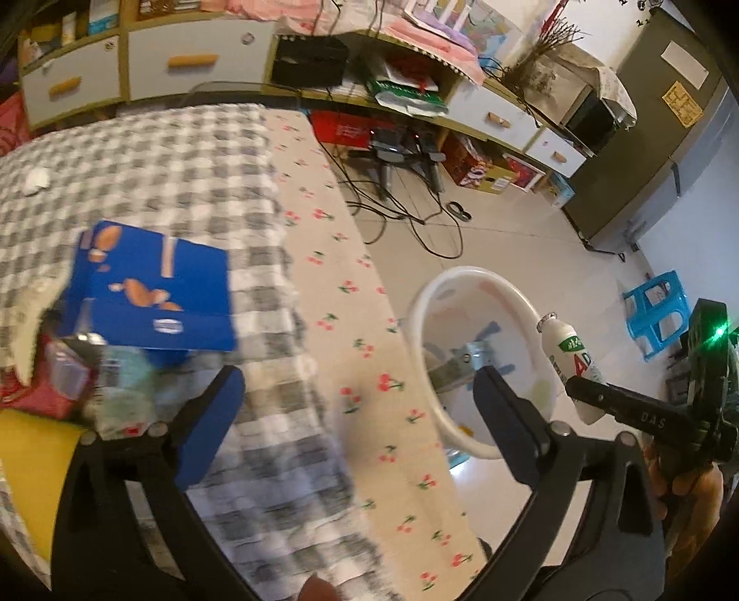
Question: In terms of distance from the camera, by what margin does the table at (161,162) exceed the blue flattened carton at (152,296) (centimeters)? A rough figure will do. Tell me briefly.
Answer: Something like 9 cm.

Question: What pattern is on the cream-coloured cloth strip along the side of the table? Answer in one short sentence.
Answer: It has a pattern of small red cherries with green stems or leaves.

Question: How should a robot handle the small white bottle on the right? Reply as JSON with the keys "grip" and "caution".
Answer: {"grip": "hold it gently around the middle", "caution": "avoid squeezing hard, as it could dent or leak"}

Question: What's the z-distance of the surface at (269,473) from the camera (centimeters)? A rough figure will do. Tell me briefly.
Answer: I'd say 13 cm.

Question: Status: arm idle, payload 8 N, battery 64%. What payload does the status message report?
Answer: 8 N

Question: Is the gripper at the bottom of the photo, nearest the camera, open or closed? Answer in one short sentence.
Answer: The gripper is open, with its two fingers well apart.

